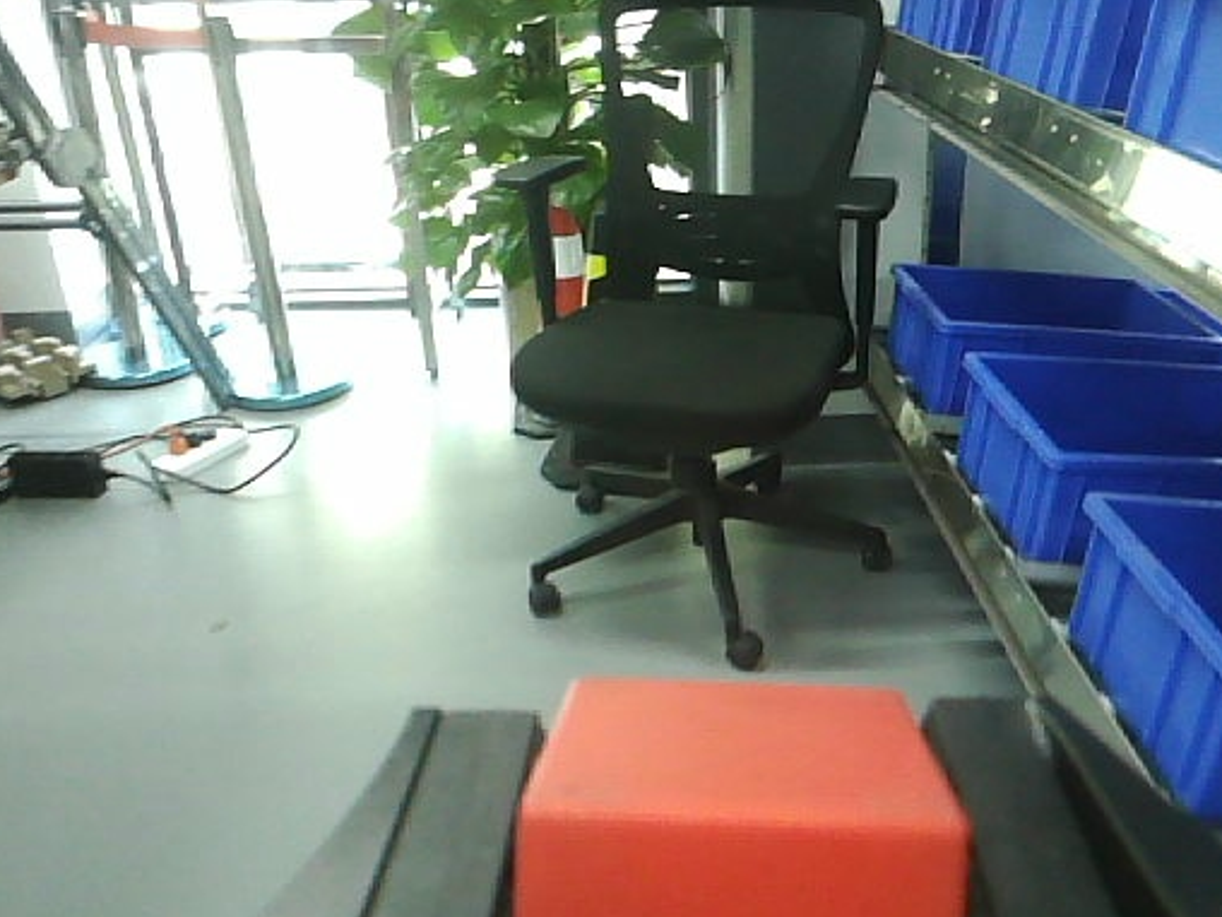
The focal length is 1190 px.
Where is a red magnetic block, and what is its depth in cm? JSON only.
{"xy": [744, 853], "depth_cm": 8.3}
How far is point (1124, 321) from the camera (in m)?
2.105
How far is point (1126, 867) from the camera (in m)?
0.083
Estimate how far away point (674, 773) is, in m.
0.087
